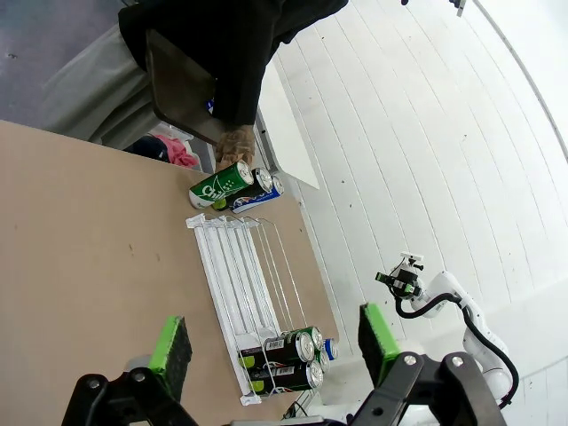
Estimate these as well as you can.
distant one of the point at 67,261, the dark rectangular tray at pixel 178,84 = The dark rectangular tray at pixel 178,84
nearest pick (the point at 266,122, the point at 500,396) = The point at 500,396
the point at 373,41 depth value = 2.2 metres
